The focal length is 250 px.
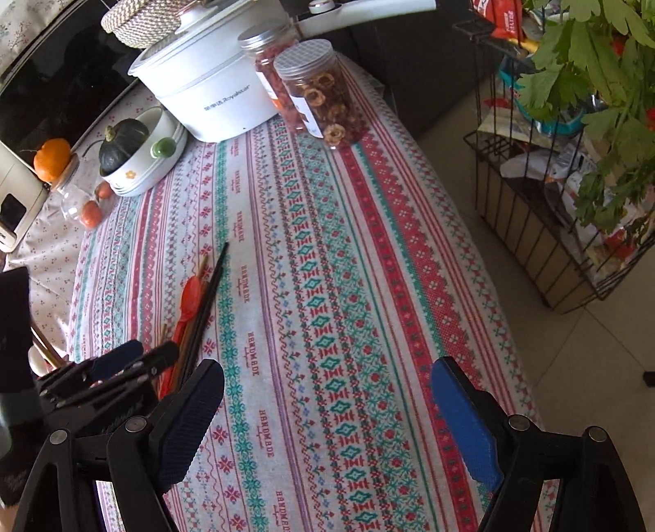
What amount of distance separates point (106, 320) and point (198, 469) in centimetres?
26.0

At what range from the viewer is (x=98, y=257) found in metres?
0.418

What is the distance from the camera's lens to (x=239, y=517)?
196mm

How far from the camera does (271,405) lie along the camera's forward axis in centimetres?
23.5

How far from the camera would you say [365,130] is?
1.079ft

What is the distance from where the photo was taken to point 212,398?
0.332 ft

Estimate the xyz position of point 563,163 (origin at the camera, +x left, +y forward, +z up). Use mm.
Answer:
(-249, 234, 119)

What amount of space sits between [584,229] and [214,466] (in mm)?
457

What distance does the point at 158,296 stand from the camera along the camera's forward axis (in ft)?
1.086

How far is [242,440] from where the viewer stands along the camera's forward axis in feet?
0.751

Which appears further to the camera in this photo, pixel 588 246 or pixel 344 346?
pixel 588 246

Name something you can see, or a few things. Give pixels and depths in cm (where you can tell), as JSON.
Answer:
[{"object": "wire rack", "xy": [545, 212]}, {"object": "spoon", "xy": [191, 294], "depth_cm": 29.5}]

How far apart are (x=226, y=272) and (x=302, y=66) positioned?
0.221 meters

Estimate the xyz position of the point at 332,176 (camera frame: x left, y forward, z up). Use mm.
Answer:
(-4, 315, 107)

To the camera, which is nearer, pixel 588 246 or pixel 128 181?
pixel 588 246

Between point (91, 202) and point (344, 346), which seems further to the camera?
point (91, 202)

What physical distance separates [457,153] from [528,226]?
0.342 meters

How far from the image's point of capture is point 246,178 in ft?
1.177
